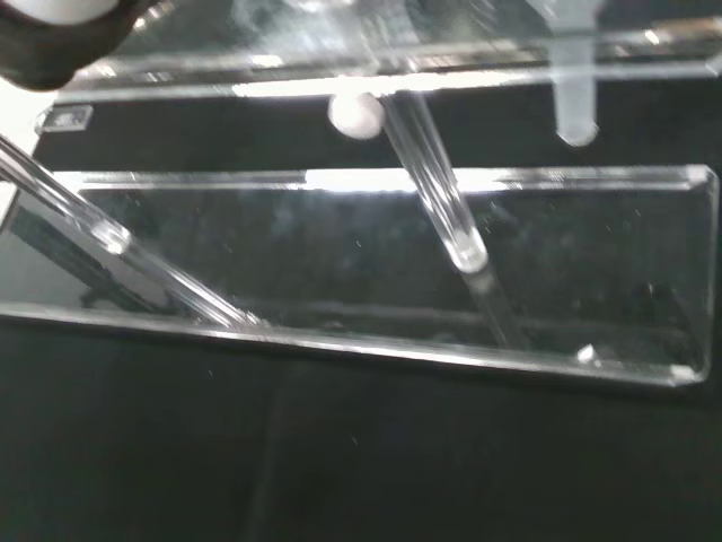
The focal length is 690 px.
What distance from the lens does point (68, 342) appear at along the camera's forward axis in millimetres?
379

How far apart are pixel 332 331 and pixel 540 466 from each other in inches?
4.34

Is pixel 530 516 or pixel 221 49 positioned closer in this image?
pixel 221 49

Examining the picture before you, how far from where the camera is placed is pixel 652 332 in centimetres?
27.1

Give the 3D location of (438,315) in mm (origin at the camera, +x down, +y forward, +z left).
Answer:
(19, 305, -33)

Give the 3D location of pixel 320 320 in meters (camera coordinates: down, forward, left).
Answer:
(0.023, 0.326, 0.021)

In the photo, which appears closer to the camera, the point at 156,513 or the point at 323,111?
the point at 156,513

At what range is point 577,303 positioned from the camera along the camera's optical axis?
0.937 feet

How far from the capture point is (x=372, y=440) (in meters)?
0.292

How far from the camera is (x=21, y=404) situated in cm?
37.2

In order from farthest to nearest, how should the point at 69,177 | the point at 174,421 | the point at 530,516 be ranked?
the point at 69,177, the point at 174,421, the point at 530,516

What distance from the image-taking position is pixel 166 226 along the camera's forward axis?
0.390m

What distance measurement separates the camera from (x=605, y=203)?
11.86 inches

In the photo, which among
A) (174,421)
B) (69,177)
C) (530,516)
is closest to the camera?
(530,516)

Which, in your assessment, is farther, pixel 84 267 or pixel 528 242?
pixel 84 267

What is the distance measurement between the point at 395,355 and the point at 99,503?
6.19 inches

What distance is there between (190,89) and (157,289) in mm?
224

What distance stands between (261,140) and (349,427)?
0.180 m

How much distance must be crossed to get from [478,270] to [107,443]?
0.652ft

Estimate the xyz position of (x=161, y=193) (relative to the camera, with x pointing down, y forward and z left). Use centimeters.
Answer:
(-4.6, 40.3, 11.8)

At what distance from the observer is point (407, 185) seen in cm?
34.3

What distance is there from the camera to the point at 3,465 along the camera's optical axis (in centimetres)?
35.8

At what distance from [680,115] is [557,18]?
20.7 centimetres
